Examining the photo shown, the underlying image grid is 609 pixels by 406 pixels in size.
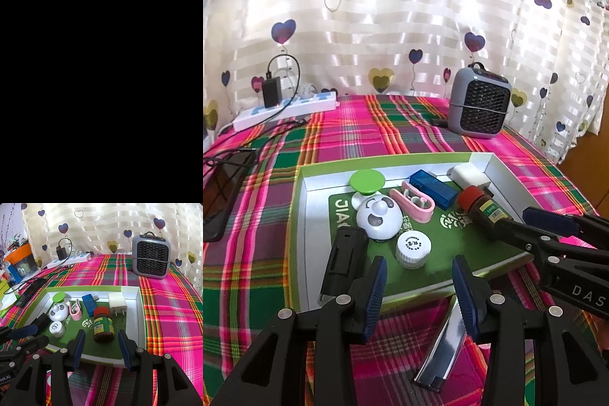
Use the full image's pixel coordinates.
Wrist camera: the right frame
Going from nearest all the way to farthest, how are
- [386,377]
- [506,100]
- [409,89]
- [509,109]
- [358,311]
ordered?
[358,311] < [386,377] < [506,100] < [409,89] < [509,109]

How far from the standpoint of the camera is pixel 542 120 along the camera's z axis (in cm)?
71.7

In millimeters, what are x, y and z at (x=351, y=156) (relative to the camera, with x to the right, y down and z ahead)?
(-75, -62, 259)

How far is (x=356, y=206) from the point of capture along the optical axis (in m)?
0.194

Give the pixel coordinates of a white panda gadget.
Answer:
(379,217)

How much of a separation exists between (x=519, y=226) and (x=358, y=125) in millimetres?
308

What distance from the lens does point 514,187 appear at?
0.718 feet

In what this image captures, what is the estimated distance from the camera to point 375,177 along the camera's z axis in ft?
0.612

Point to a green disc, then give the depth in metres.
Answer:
(367,181), 0.181 metres

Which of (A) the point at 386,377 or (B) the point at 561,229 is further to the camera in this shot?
(B) the point at 561,229

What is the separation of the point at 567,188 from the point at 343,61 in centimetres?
57.3

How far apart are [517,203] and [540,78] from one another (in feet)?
2.056

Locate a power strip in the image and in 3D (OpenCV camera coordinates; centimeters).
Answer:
(286, 113), at (-25.7, -19.2, 34.3)

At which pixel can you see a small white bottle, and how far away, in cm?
[414, 250], 14.9 cm

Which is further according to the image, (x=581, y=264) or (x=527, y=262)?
(x=527, y=262)

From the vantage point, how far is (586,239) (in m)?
0.120

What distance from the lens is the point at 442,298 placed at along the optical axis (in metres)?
0.143

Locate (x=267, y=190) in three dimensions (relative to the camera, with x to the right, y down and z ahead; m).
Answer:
(-0.166, -0.016, 0.200)

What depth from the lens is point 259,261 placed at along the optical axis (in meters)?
0.139

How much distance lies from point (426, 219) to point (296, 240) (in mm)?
118

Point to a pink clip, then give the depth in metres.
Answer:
(414, 201), 0.198 metres

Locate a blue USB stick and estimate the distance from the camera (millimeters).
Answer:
[432, 188], 207 millimeters

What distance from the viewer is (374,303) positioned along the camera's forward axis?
83 millimetres
